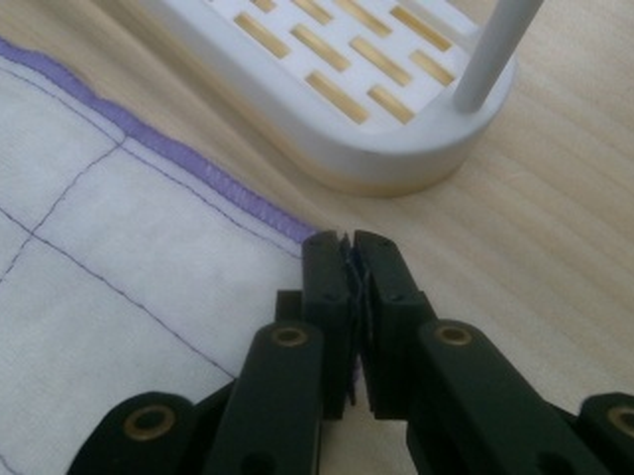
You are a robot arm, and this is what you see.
point-to-point distance the point at [216, 270]–the cloth near [64, 238] - 4 centimeters
depth at the cloth near [64, 238] - 12 centimeters
the point at [270, 18] depth - 13 centimeters
the point at [189, 175] range from camera - 13 centimeters
the point at [16, 181] depth value - 12 centimeters
